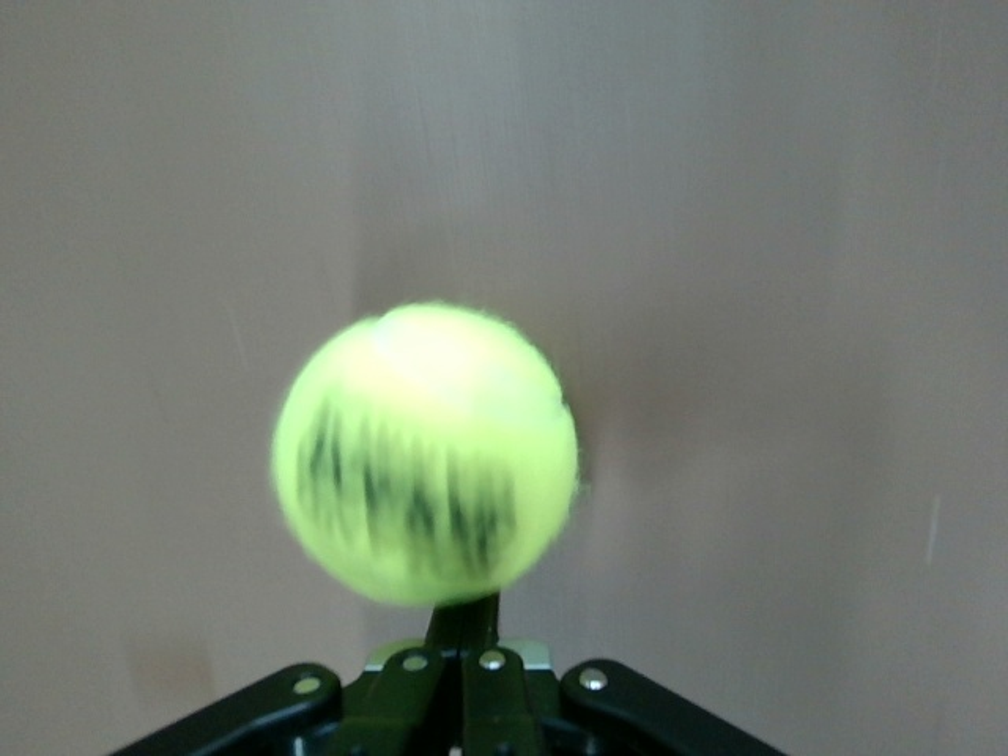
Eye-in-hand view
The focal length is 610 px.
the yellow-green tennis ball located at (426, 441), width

The yellow-green tennis ball located at (426, 441): about 7.5 cm.

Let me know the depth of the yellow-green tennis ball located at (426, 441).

Its depth is about 14.0 cm.

